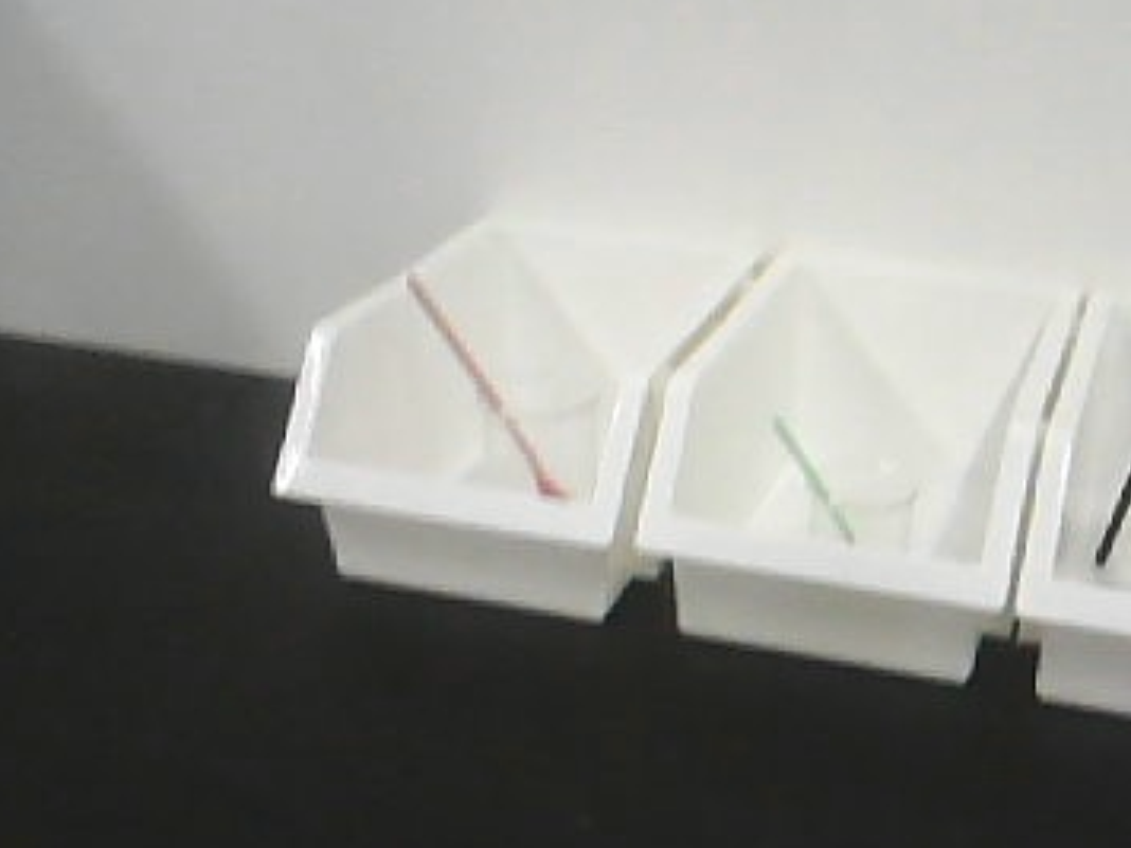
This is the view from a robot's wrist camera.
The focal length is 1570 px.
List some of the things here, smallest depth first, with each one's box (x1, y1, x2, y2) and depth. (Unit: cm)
white plastic bin: [273, 222, 756, 619]; 74.3 cm
white plastic bin: [639, 254, 1077, 680]; 77.5 cm

